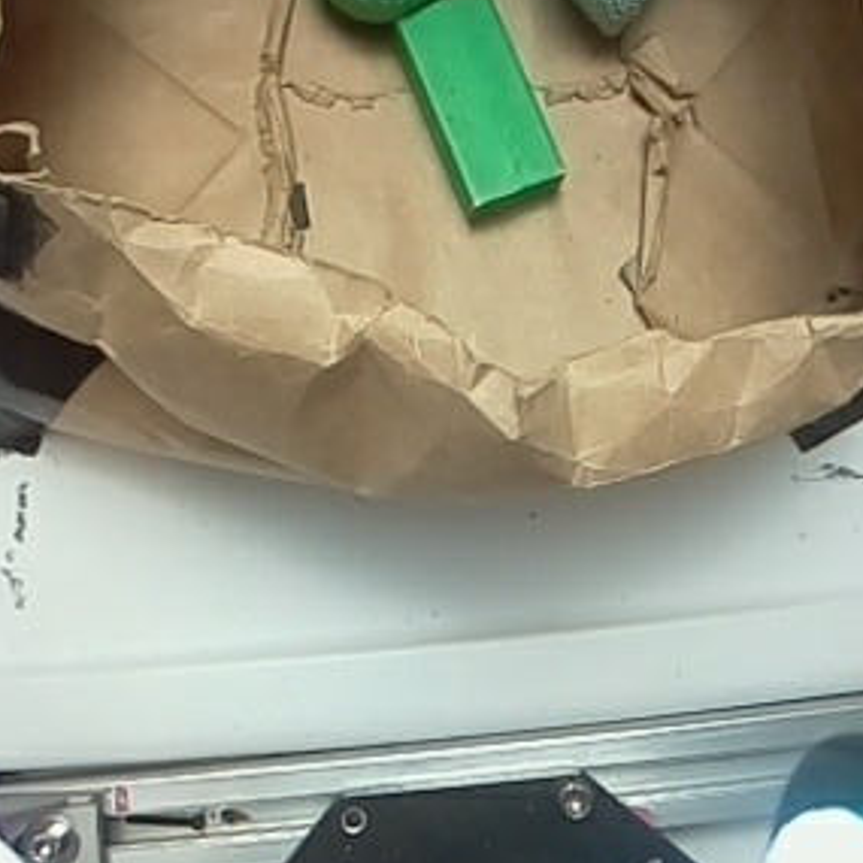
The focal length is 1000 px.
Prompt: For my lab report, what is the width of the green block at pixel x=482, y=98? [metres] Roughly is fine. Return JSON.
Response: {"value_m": 0.03}

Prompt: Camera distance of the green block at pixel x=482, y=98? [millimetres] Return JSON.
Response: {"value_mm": 302}

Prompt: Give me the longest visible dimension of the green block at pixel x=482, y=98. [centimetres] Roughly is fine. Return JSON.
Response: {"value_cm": 7}

